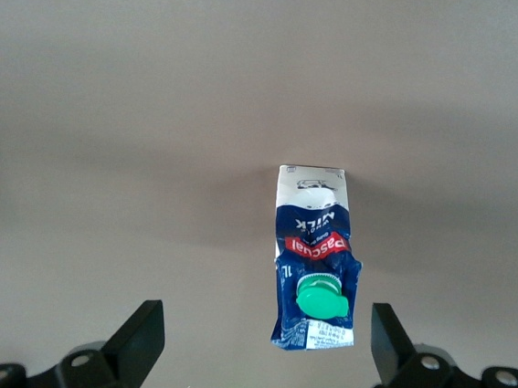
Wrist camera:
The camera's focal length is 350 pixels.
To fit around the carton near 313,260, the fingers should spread 2.2 in.
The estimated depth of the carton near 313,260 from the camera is 10.0 in.
